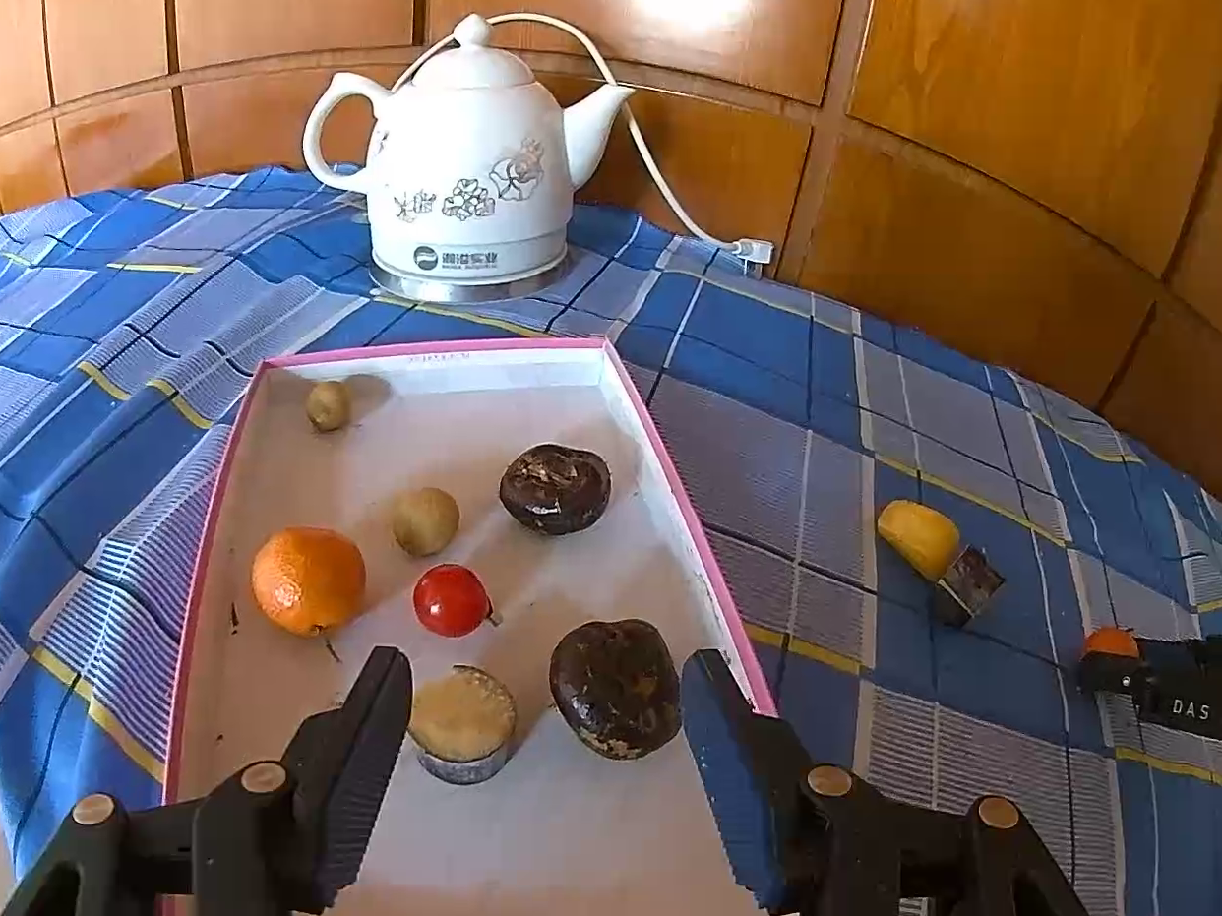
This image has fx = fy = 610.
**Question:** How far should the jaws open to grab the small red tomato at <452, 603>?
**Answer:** 2.5 centimetres

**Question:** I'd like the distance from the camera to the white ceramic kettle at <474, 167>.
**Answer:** 33.5 centimetres

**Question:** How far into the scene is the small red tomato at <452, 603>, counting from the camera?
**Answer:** 20.5 centimetres

